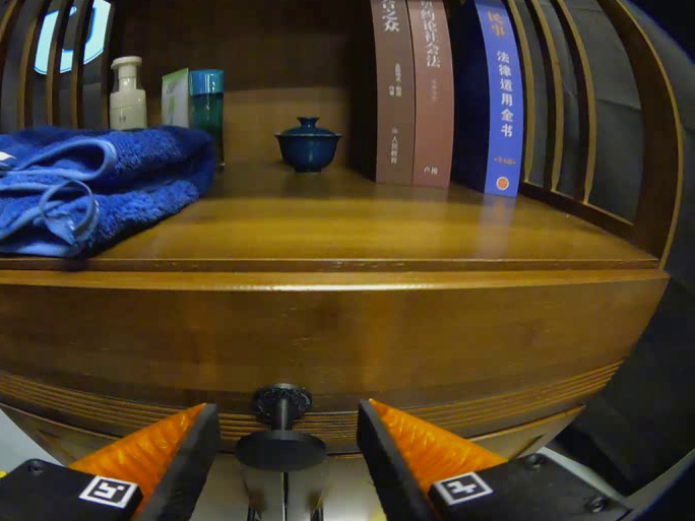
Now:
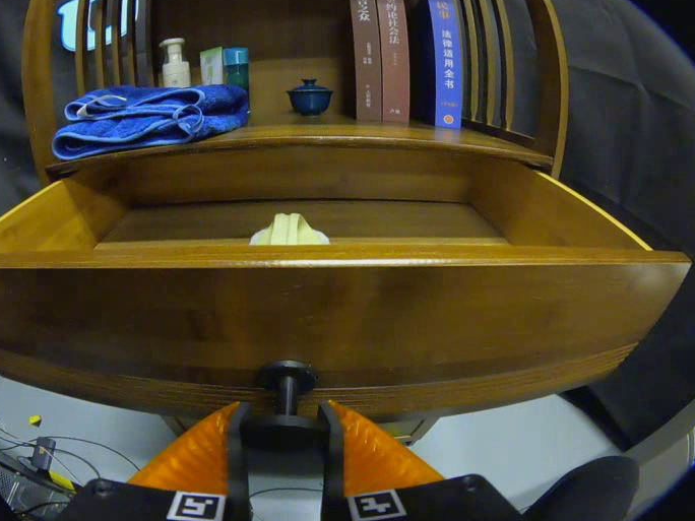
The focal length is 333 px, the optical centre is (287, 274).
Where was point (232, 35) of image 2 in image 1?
[211, 55]
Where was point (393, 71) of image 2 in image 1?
[432, 109]
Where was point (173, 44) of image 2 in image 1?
[125, 64]
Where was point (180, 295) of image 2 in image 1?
moved
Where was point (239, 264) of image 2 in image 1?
moved
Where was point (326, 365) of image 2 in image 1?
moved
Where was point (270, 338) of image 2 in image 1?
moved
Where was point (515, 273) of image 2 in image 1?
moved
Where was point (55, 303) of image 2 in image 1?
moved
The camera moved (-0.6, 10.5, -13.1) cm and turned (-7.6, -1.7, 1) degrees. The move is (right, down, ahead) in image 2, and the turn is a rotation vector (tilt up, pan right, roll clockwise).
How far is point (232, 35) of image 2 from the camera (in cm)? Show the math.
Match in image 1: (211, 55)
Lens distortion: too large to triangulate
Depth ≈ 44.6 cm
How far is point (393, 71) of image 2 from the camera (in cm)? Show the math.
Match in image 1: (432, 109)
Lens distortion: too large to triangulate
Depth ≈ 34.8 cm
